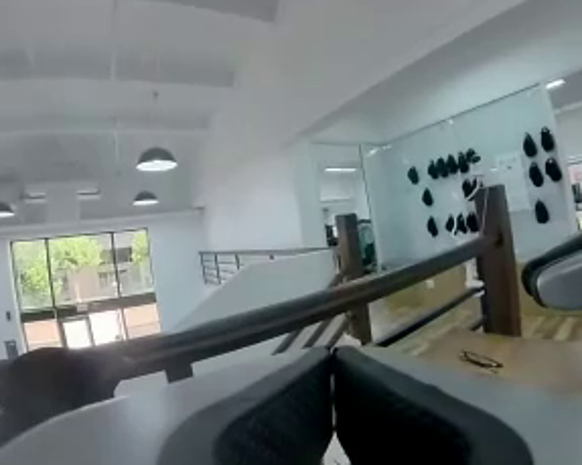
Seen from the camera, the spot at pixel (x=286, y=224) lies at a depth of 12.2 ft.
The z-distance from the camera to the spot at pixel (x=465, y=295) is 4.1 ft.
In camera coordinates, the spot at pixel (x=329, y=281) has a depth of 8.7 ft.
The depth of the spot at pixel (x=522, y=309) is 8.3 ft.
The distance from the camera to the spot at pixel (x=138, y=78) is 11.9 ft.
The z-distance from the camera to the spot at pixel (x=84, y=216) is 18.0 ft.
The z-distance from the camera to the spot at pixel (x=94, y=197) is 18.1 ft.
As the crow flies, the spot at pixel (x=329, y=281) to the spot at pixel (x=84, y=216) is 17.3 ft.
